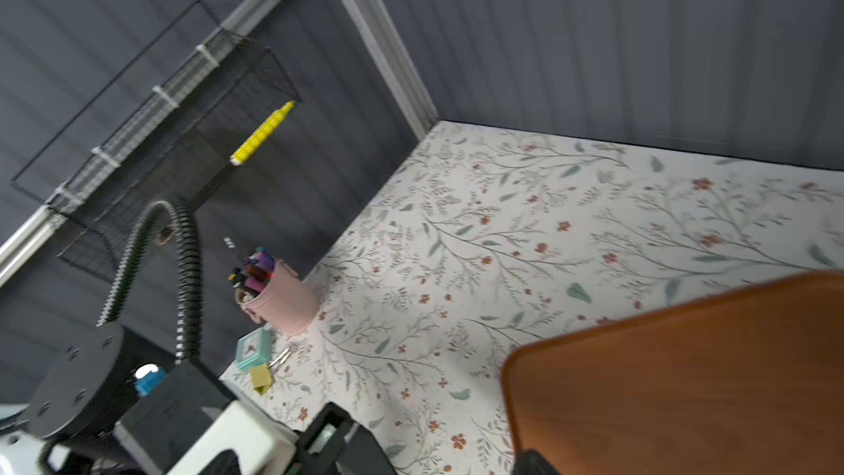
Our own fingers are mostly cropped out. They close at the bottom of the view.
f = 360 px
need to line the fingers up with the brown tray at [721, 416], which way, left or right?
Right
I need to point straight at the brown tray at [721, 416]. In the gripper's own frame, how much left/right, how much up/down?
0.277 m to the right, 0.147 m down
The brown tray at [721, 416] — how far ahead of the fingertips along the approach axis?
0.153 m
